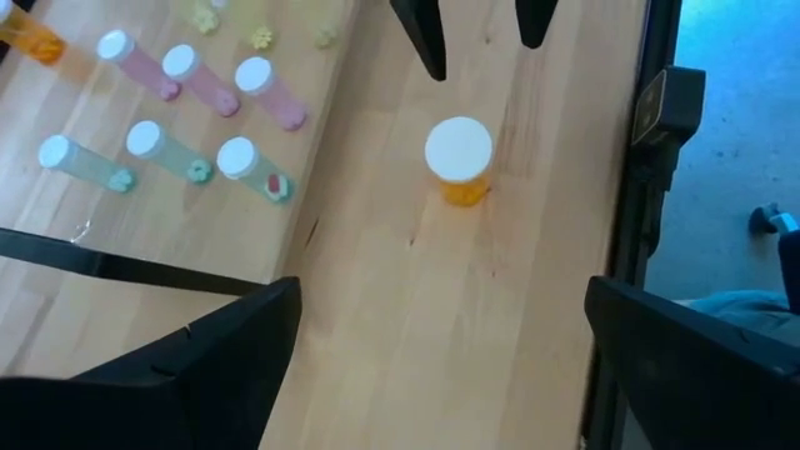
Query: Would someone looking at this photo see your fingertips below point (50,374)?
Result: No.
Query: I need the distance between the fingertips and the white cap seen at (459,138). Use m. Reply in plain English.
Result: The fingertips are 0.185 m from the white cap seen at (459,138).
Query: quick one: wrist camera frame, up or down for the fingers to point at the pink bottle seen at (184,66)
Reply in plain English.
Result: Shift up.
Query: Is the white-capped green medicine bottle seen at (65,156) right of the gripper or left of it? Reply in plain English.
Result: From what I can see, left.
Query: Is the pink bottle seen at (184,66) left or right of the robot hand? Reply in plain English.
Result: Left.
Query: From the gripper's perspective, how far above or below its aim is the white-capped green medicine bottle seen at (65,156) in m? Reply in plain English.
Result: 0.005 m up.
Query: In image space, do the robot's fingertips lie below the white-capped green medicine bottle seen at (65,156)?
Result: Yes.
